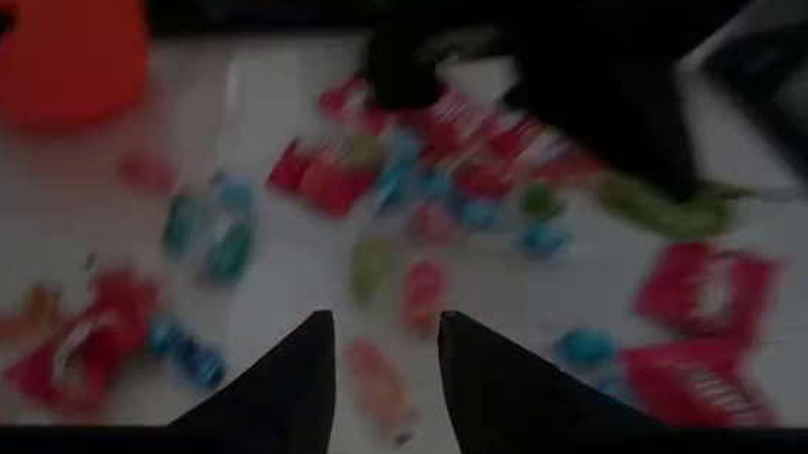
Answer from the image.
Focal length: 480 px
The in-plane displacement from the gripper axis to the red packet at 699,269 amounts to 8.7 in right and 2.6 in down.
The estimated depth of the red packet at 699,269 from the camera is 12.2 in.
